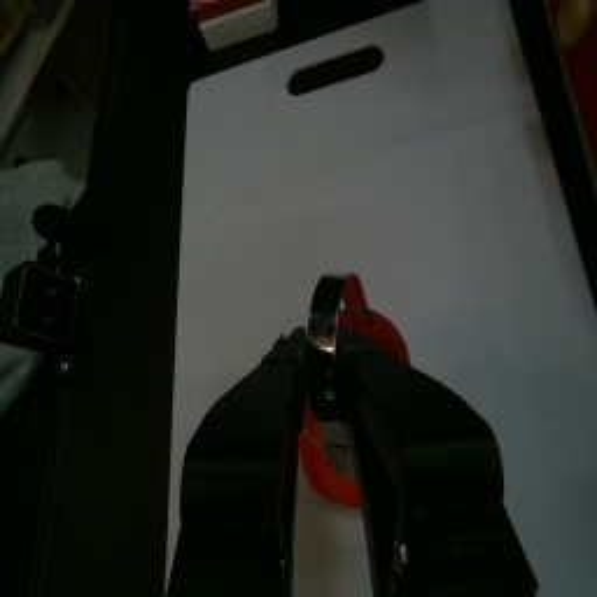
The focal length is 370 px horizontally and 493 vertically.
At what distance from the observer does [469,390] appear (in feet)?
0.674

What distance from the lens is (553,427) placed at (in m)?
0.190

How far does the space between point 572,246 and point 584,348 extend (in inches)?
1.84

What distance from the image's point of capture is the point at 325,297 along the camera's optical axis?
11.7cm

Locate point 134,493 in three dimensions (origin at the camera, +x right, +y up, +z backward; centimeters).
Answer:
(-10.9, -9.8, -24.3)

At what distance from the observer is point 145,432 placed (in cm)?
25.4

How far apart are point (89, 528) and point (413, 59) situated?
0.346 m

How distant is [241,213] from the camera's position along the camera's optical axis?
11.17 inches

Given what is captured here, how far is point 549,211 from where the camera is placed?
22.1 centimetres

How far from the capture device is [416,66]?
278mm

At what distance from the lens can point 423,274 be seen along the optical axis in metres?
0.231

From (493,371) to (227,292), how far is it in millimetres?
177

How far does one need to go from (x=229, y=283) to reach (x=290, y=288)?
0.047 metres

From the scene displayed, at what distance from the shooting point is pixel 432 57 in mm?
276

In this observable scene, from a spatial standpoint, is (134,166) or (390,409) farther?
(134,166)

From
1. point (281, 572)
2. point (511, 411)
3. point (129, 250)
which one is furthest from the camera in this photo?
point (129, 250)

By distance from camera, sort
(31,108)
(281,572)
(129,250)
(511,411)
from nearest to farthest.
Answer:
(281,572), (511,411), (129,250), (31,108)

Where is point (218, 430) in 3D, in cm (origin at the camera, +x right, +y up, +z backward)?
(-1.7, -2.1, -7.9)

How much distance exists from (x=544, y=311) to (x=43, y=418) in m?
0.353

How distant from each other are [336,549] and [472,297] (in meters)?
0.135

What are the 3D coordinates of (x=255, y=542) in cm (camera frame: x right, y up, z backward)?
(-0.8, -3.4, -6.8)

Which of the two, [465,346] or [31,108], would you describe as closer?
[465,346]

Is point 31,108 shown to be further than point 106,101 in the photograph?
Yes
